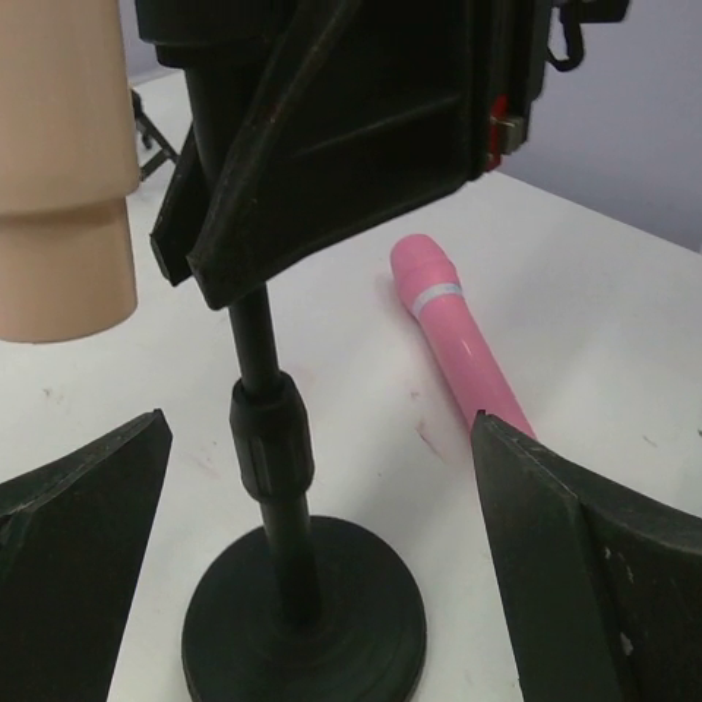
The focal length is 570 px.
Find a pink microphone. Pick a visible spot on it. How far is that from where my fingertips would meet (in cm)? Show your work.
Where the fingertips would meet: pixel (318, 430), depth ≈ 14.9 cm
Pink microphone: pixel (424, 274), depth ≈ 40.7 cm
Ahead = object depth − fingertip depth = 40.7 − 14.9 = 25.8 cm
Right of the fingertips ≈ 6.4 cm
Down from the fingertips ≈ -7.8 cm
Distance = √(ahead² + right² + down²) = √(25.8² + 6.4² + (-7.8)²) = 27.7 cm
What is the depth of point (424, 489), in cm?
32.9
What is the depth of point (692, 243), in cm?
56.8
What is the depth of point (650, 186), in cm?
56.4
